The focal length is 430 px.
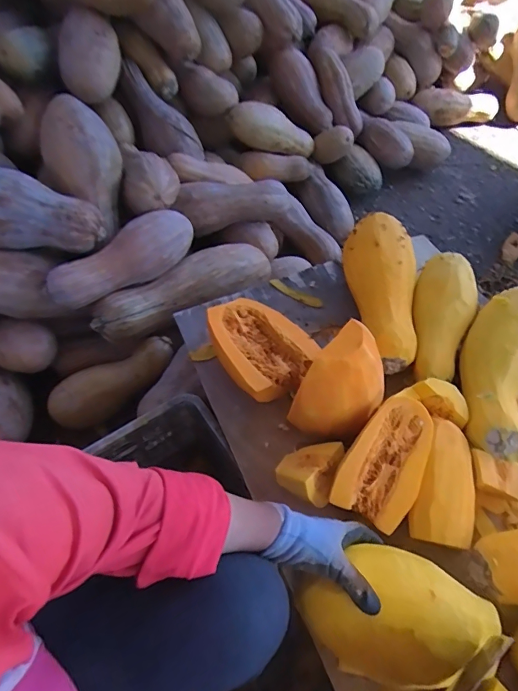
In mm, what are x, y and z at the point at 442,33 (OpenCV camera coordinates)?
(698, -1186, 1632)

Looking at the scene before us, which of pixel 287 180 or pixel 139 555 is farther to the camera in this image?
pixel 287 180

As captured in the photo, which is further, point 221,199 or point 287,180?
point 287,180

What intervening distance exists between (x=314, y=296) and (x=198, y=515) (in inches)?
22.40

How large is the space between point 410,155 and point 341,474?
1228 millimetres

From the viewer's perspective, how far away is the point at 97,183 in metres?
0.88

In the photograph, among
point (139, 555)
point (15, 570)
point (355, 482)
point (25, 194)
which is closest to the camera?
point (15, 570)

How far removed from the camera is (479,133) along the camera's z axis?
173.1cm

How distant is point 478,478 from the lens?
0.62 metres

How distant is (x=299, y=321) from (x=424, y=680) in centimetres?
56.3

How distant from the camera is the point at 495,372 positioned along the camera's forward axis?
0.68m

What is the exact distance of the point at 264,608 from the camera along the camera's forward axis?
1.319ft

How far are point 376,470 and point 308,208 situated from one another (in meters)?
0.90

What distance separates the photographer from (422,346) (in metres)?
0.74

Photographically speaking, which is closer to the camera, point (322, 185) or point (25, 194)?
point (25, 194)

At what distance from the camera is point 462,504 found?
23.11 inches

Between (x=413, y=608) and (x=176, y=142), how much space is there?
3.751ft

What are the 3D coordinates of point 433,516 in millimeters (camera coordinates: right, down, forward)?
(234, 229, 576)

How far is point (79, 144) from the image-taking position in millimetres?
827

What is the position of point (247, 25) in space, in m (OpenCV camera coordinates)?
(-0.033, -0.944, 1.267)

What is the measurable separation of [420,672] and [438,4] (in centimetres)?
203.9

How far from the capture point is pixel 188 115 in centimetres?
125.5

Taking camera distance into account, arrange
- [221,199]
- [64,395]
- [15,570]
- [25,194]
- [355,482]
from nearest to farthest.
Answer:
[15,570]
[355,482]
[25,194]
[64,395]
[221,199]
